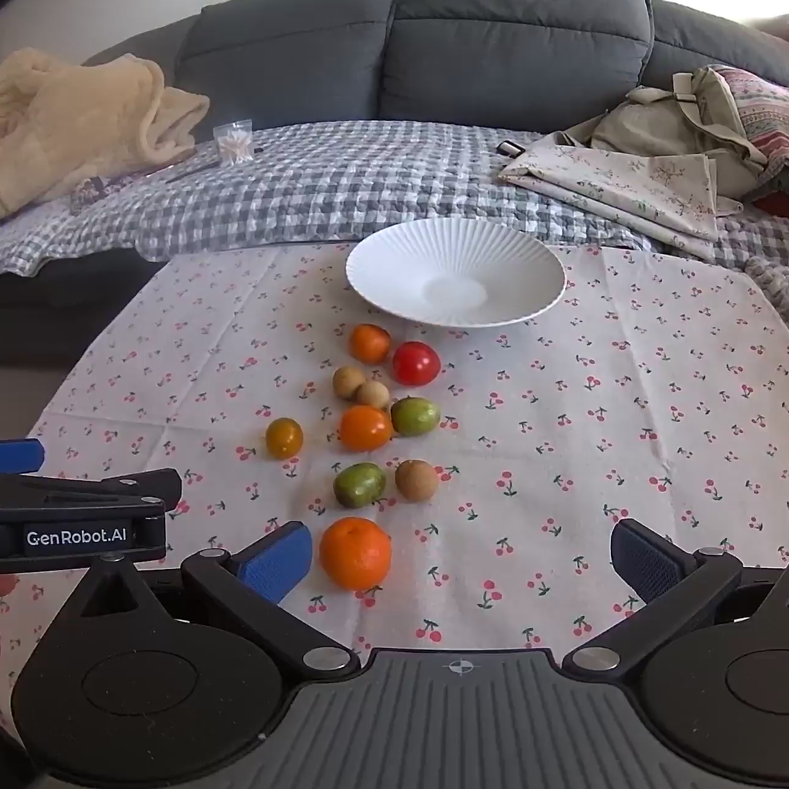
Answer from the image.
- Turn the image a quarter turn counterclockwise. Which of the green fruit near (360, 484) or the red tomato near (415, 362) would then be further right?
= the green fruit
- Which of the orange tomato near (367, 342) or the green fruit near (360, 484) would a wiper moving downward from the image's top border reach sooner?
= the orange tomato
